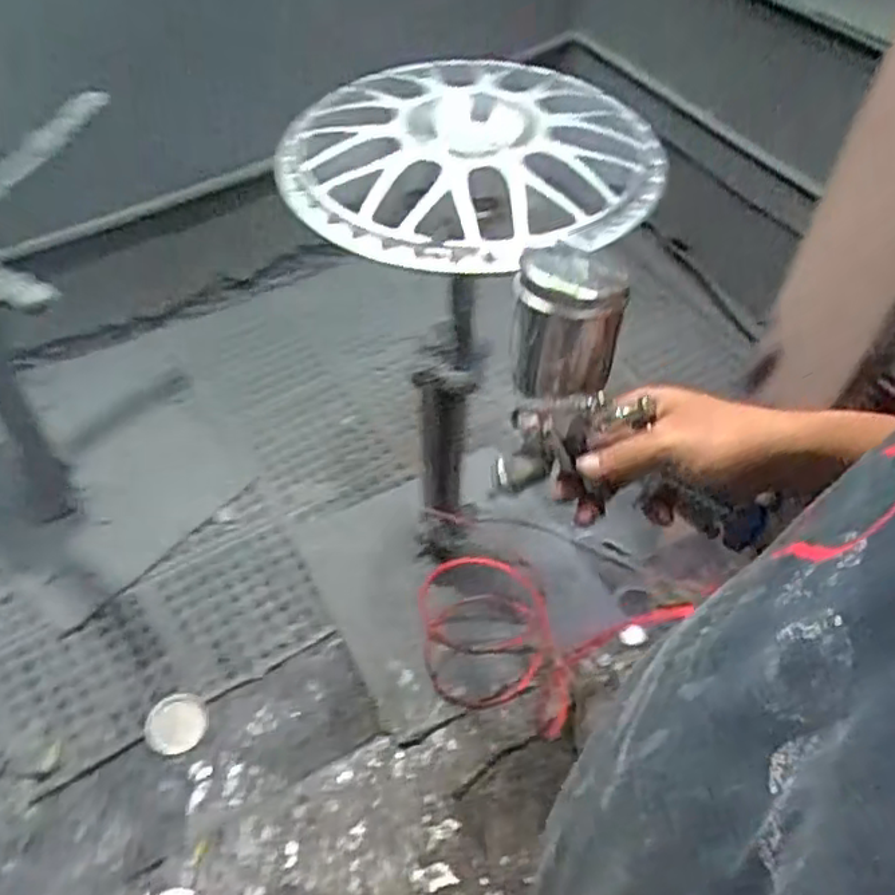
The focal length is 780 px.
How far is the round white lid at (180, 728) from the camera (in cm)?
140.6
